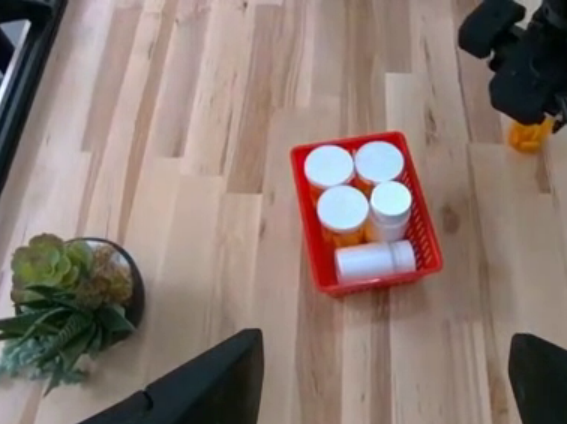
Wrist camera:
| L/R of the cap at 327,167 w.r.t. gripper | left |
| the red basket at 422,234 sideways correction (cm) | right: 5.5 |
| L/R of the small green potted plant w.r.t. gripper | left |
